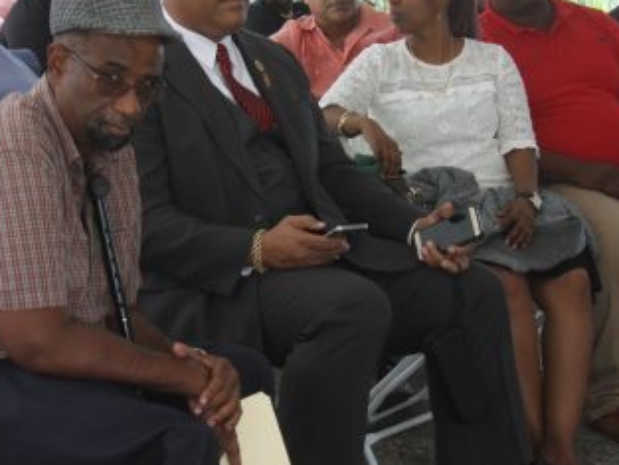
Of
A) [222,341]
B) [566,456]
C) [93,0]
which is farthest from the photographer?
[566,456]

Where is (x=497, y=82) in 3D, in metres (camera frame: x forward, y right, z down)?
(4.42, 0.59, -0.48)

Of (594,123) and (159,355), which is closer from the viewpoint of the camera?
(159,355)

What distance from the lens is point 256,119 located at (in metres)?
3.69

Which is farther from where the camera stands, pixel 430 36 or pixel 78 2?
pixel 430 36

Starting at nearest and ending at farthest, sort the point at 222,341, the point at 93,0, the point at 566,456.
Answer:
the point at 93,0 → the point at 222,341 → the point at 566,456

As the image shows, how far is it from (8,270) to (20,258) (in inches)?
1.2

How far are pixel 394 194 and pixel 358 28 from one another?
1714 millimetres

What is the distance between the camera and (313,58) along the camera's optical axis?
5.43 meters

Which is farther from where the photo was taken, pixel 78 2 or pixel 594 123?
pixel 594 123

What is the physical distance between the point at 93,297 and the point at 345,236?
1.05 meters

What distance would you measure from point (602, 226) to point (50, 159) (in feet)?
7.86

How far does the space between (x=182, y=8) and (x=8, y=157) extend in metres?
1.24

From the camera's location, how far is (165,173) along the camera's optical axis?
348cm

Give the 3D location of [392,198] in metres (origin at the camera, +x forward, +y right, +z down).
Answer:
(3.90, 0.23, -0.09)

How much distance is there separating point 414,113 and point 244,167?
37.8 inches

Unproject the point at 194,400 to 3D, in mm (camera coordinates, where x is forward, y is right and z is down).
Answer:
(2701, -223, 326)

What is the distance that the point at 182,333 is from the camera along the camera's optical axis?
135 inches

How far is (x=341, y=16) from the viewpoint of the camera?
538 centimetres

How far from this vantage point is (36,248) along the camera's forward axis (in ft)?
8.18

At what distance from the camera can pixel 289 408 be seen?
10.8 feet

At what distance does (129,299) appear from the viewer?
2929mm

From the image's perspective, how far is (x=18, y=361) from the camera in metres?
2.54
